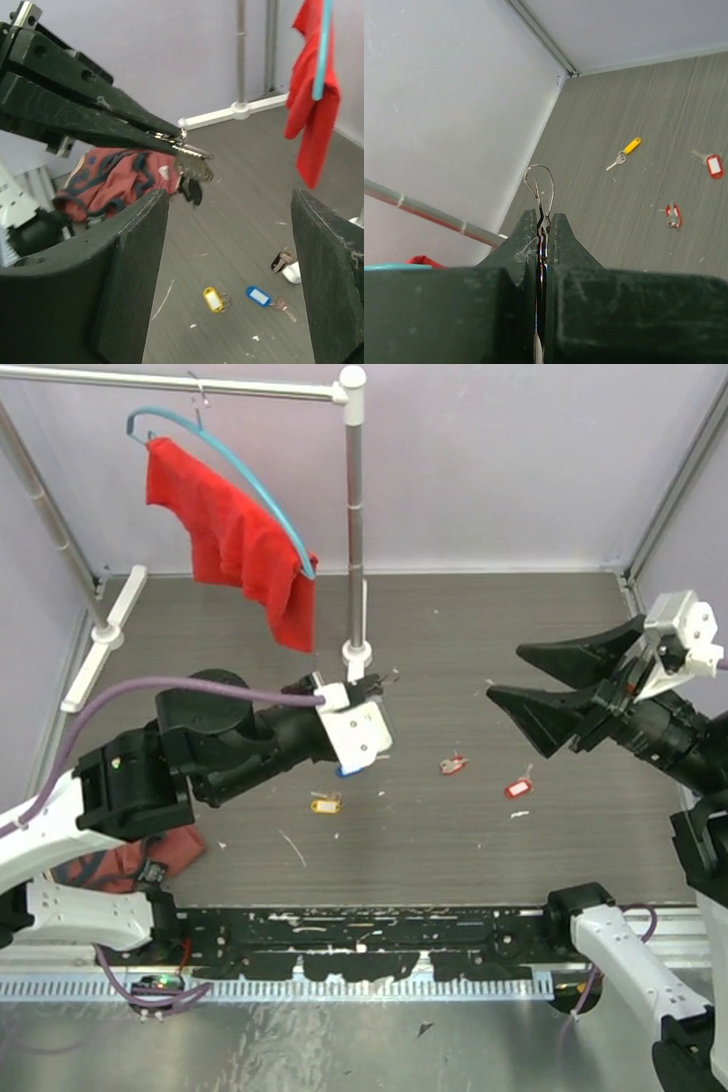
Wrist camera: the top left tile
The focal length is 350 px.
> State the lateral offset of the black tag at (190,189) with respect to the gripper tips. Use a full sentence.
The left/right gap between the gripper fingers and the black tag at (190,189) measures 3.7 cm to the left.
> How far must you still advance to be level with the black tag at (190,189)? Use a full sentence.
Along where the gripper points, the separation between its tips and the black tag at (190,189) is 9.4 cm.
